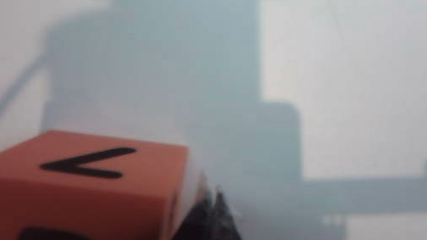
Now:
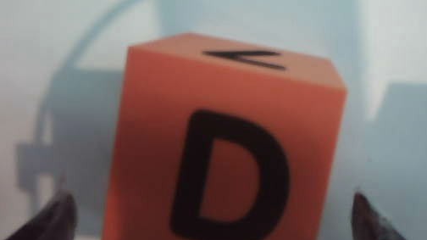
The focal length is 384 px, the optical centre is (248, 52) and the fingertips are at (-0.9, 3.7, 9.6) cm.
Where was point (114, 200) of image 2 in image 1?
out of view
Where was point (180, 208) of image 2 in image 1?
out of view
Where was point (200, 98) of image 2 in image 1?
[27, 218]
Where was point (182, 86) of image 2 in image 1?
[10, 206]
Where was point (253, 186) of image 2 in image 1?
out of view
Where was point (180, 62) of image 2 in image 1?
[7, 183]
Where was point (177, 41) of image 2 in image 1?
[24, 150]
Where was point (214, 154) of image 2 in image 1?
out of view
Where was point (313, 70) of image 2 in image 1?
[153, 172]
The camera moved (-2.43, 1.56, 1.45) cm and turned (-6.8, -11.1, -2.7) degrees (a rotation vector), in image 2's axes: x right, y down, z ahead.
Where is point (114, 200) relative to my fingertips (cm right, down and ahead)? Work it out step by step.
Match in image 1: out of view, so can't triangulate
Depth by eye ≈ 9.1 cm
Right of the camera = (x − centre x) × depth / focal length = (114 − 248) × 9.1 / 384 = -3.2 cm
Down from the camera = (y − centre y) × depth / focal length = (200 − 52) × 9.1 / 384 = 3.5 cm
From the fingertips = (right, down, depth) − fingertips = (-3.2, 3.5, 9.1) − (-0.9, 3.7, 9.6) = (-2.3, -0.2, -0.5) cm
If I closed now, would that point be between the fingertips? maybe
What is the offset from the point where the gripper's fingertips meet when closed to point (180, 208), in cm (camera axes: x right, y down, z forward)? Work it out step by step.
Match in image 1: out of view, so can't triangulate
Depth by eye ≈ 9.0 cm
Right of the camera = (x − centre x) × depth / focal length = (180 − 248) × 9.0 / 384 = -1.6 cm
Down from the camera = (y − centre y) × depth / focal length = (208 − 52) × 9.0 / 384 = 3.7 cm
From the fingertips = (right, down, depth) − fingertips = (-1.6, 3.7, 9.0) − (-0.9, 3.7, 9.6) = (-0.7, 0.0, -0.6) cm
If I closed now, would that point be between the fingertips? yes
